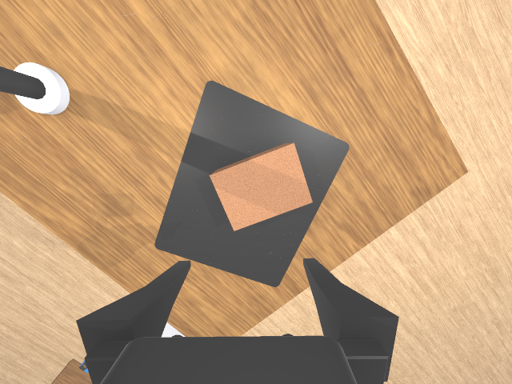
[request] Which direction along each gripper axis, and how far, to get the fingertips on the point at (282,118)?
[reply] 2 in to the right, 5 in up and 13 in forward from the fingertips.
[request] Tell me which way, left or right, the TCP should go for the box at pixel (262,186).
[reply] I'm going with right.
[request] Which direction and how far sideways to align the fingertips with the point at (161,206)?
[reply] Probably 9 in to the left.
